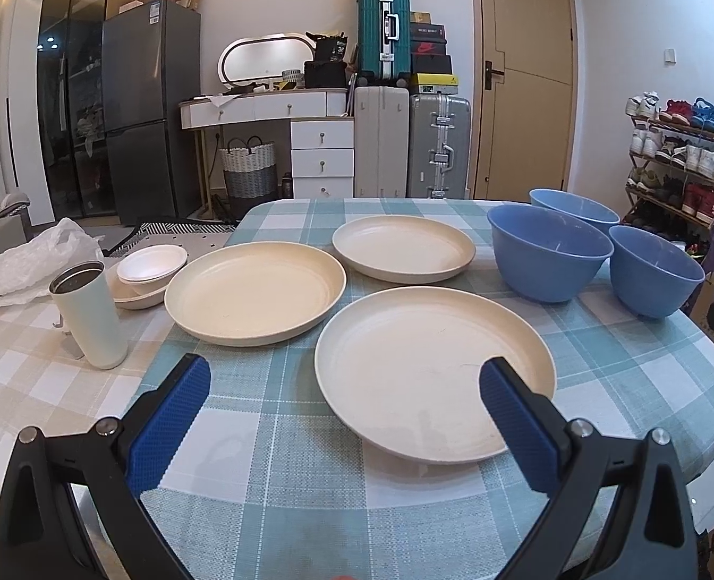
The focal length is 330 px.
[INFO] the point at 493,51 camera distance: 205cm
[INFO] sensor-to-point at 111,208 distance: 210cm
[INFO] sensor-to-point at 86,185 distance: 198cm
